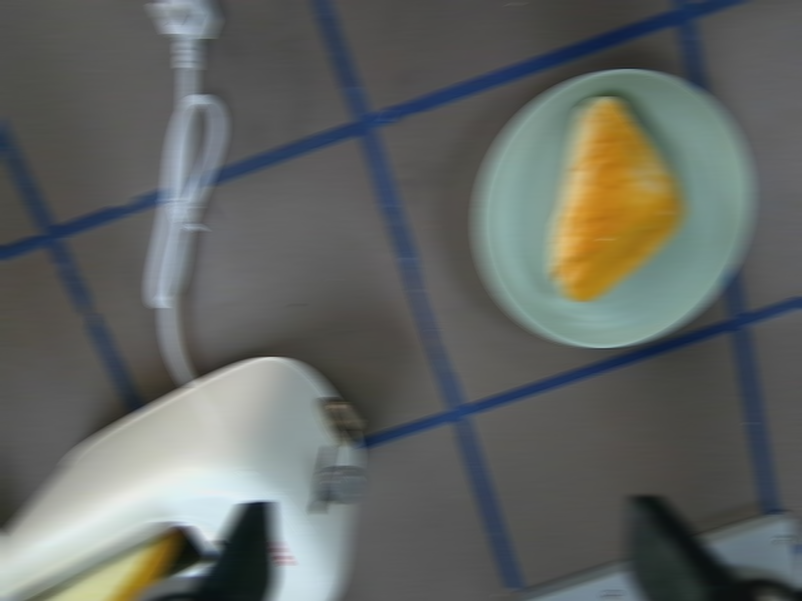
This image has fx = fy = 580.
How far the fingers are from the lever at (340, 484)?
19.4 centimeters.

